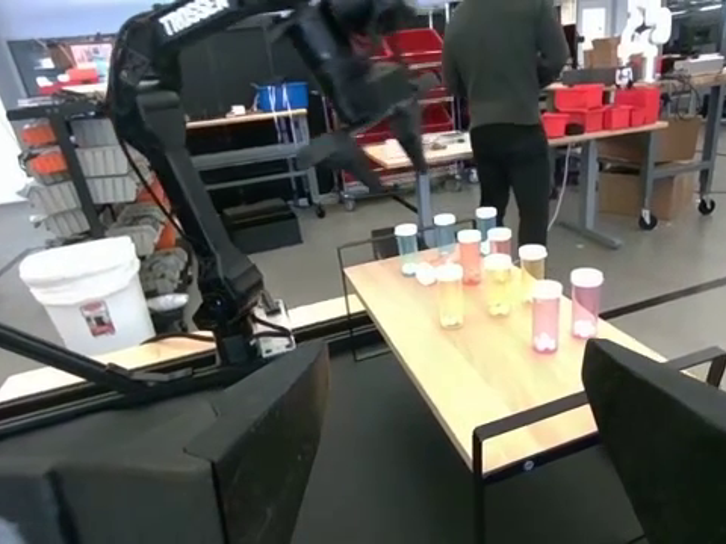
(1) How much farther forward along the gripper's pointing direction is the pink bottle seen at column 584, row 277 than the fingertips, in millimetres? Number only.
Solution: 304
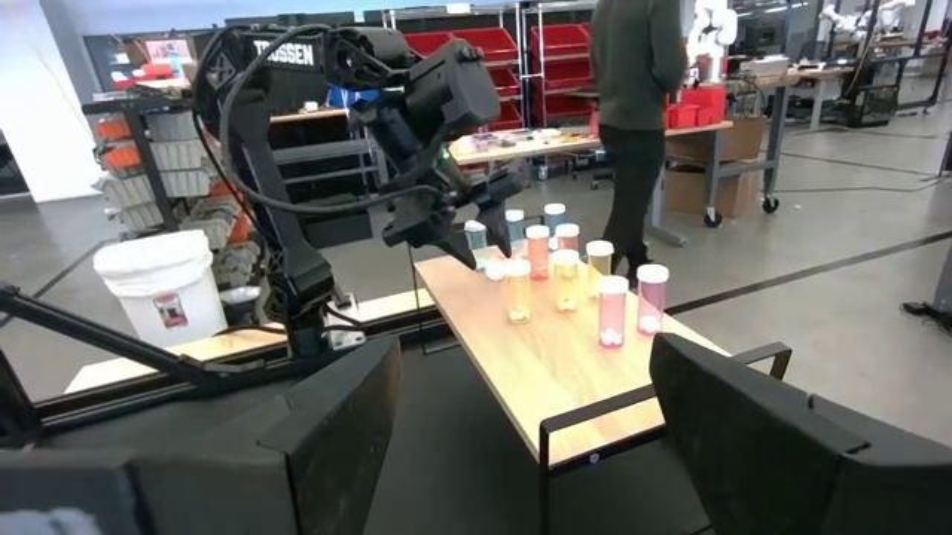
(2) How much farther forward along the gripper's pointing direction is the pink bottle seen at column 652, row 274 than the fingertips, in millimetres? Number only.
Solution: 302
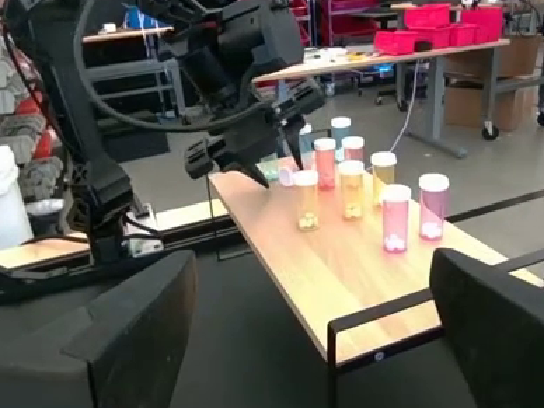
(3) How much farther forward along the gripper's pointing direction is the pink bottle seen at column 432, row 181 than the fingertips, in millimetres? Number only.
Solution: 307
